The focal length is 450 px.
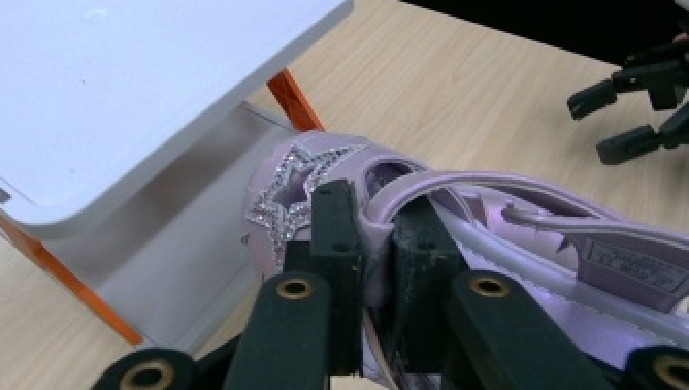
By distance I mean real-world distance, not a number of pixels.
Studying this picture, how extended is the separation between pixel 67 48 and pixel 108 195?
125mm

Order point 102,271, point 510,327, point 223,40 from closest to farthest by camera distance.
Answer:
1. point 510,327
2. point 223,40
3. point 102,271

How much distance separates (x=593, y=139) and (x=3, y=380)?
534 millimetres

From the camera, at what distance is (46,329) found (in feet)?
1.041

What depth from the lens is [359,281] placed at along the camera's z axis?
0.082 m

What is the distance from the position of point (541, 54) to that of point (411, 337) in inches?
21.65

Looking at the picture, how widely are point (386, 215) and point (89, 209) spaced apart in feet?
0.465

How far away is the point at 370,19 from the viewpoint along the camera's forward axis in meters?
0.584

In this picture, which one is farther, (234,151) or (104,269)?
(234,151)

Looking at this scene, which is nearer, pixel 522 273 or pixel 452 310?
pixel 452 310

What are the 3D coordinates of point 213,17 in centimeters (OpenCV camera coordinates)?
(-8.2, -11.1, 27.5)

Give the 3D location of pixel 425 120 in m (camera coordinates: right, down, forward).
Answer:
(0.084, -0.077, 0.464)

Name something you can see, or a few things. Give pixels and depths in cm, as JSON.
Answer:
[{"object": "small white two-tier rack", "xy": [77, 69], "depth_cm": 24.0}, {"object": "glittery star", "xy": [296, 192], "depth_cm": 15.6}]

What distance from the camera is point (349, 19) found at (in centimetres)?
58.2

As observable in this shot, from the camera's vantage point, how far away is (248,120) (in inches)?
17.60

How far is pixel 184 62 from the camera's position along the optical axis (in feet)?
0.800

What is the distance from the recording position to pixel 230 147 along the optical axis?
0.424 m

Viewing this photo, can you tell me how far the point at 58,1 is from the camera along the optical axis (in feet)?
0.942
